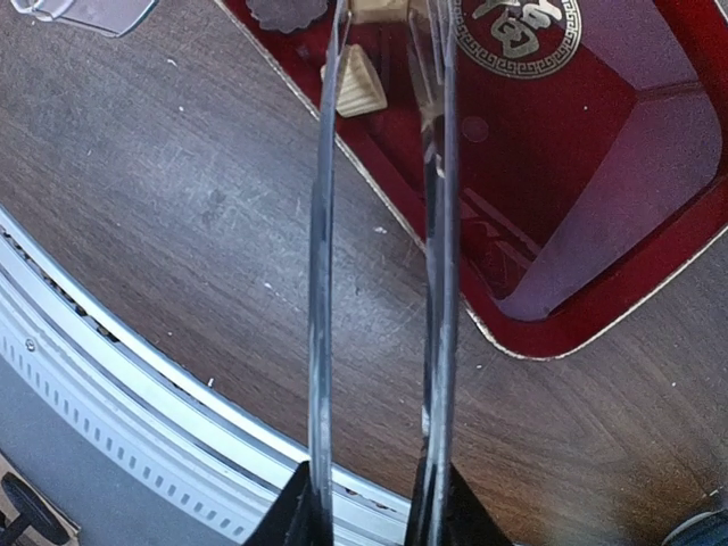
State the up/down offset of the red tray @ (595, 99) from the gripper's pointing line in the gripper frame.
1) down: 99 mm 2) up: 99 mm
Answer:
2) up: 99 mm
